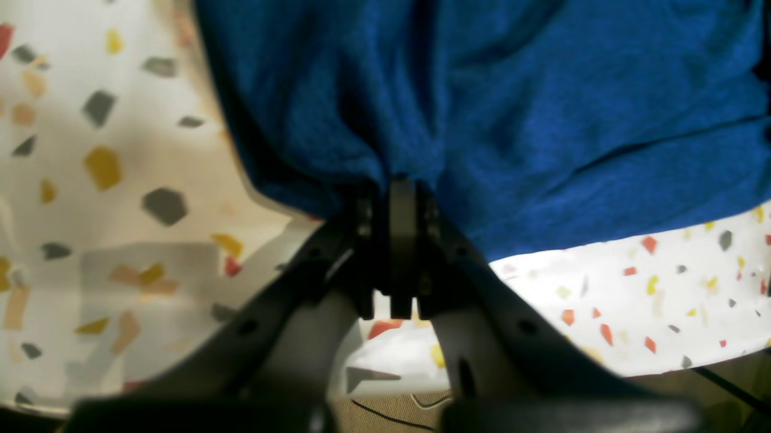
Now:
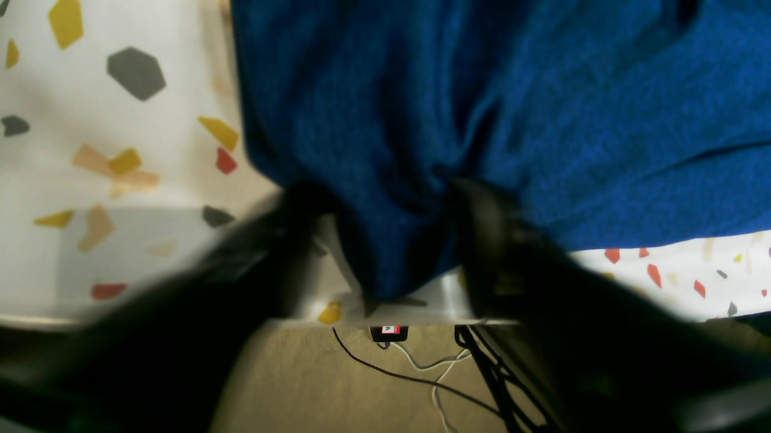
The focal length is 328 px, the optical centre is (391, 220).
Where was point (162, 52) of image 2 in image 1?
[186, 189]
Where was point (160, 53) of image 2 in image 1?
[185, 189]
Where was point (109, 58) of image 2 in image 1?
[144, 196]
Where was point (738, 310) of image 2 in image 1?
[693, 362]
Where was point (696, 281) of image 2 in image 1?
[647, 337]
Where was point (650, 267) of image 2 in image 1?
[603, 327]
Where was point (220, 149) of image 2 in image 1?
[228, 257]
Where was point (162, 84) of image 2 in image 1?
[185, 212]
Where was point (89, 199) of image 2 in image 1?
[121, 307]
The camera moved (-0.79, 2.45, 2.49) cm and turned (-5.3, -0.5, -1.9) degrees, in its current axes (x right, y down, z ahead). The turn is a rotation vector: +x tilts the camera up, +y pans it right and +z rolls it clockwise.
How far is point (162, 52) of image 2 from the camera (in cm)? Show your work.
In image 1: (186, 189)
Lens distortion: small
Corrected for the turn = (186, 189) rotated by (5.3, 0.5, 1.9) degrees = (189, 151)
Disparity in y = 151 - 52 = 99 px
Pixels from centre = 151 - 220 = -69 px
Depth = (focal length * move down - pixels from centre * move ahead) / disparity = (328 * 2.45 - (-69) * 2.49) / 99 = (803.6 - (-171.81)) / 99 = 975.41 / 99 = 9.9 cm
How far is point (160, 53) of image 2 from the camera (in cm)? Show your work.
In image 1: (185, 189)
Lens distortion: small
Corrected for the turn = (185, 189) rotated by (5.3, 0.5, 1.9) degrees = (188, 151)
Disparity in y = 151 - 53 = 98 px
Pixels from centre = 151 - 220 = -69 px
Depth = (focal length * move down - pixels from centre * move ahead) / disparity = (328 * 2.45 - (-69) * 2.49) / 98 = (803.6 - (-171.81)) / 98 = 975.41 / 98 = 10.0 cm
